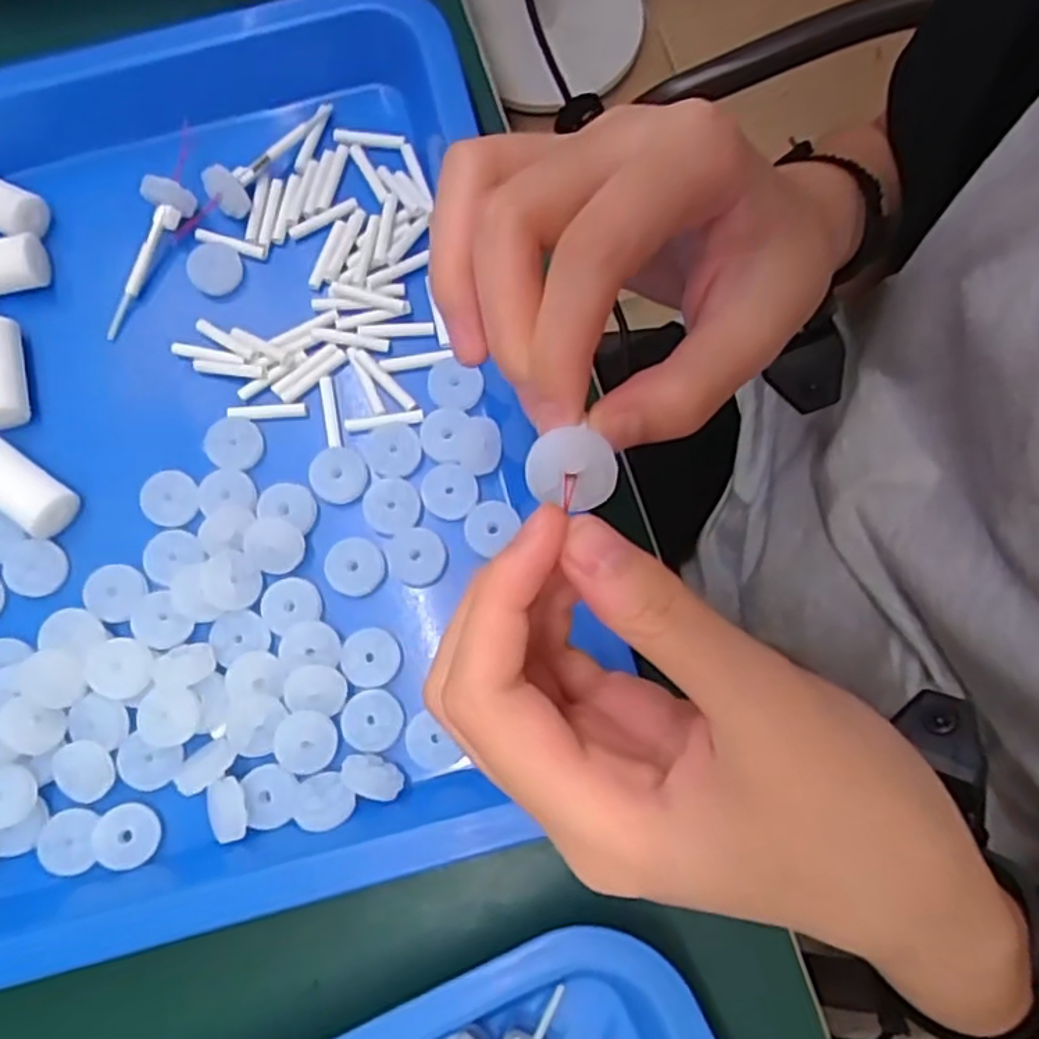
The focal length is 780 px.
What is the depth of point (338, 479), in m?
0.290
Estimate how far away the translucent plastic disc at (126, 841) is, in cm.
26.7
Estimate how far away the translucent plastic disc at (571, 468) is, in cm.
18.0
